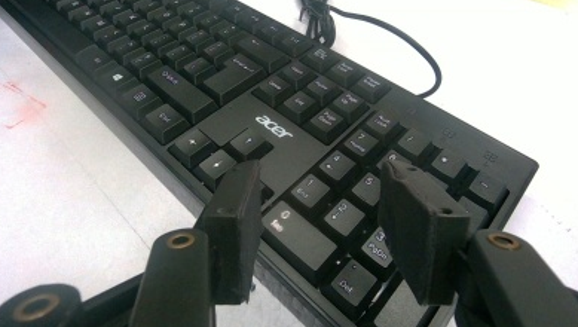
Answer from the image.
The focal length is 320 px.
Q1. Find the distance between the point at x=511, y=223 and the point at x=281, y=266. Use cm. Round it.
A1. They're about 12 cm apart.

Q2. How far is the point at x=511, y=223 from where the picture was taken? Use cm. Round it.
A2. 16 cm, roughly.

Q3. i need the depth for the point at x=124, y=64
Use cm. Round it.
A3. 20 cm, roughly.

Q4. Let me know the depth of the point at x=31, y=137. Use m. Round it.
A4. About 0.18 m from the camera.

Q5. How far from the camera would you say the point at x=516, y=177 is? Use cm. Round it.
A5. The point at x=516, y=177 sits about 15 cm away.

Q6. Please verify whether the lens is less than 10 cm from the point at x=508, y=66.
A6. no

